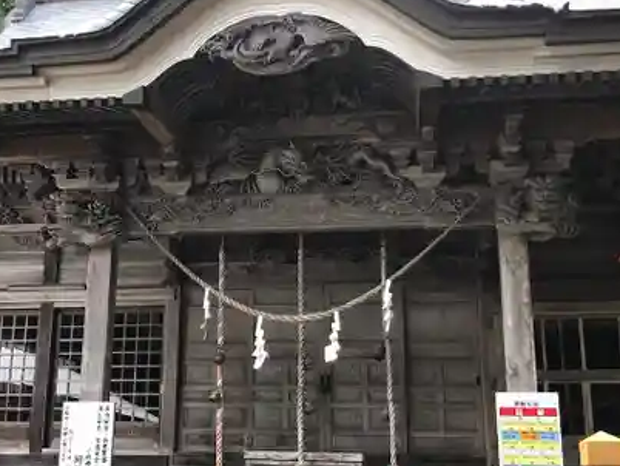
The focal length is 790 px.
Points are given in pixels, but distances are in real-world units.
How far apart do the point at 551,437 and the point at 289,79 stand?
416 cm

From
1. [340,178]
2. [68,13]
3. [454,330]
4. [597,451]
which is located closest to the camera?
[597,451]

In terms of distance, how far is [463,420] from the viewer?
31.2 feet

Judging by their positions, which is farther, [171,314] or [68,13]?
[68,13]

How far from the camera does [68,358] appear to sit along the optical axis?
33.2 ft

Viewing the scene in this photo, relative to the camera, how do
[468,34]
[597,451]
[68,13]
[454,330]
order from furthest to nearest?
[68,13] → [454,330] → [468,34] → [597,451]

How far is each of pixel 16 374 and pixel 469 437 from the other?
19.1 feet

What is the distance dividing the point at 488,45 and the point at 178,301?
16.8 ft

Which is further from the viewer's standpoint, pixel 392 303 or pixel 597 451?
pixel 392 303

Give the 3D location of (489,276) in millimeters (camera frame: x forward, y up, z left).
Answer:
(9706, -535, -2157)

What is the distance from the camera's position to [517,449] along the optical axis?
6.91 m

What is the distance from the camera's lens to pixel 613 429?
9.24 meters

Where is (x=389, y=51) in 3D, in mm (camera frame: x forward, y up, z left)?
(6907, 1562, -676)

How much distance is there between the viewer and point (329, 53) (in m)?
7.11

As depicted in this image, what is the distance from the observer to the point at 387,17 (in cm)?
696

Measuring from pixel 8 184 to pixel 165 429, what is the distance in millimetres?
3710

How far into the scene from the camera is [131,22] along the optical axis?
23.3 feet

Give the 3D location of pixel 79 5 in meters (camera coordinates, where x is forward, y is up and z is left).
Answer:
(12.56, 3.69, 3.74)

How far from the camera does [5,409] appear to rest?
998 cm

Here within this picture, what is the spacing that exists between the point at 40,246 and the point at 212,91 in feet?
12.5

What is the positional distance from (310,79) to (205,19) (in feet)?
4.47

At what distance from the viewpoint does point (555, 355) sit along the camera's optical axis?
31.4 ft
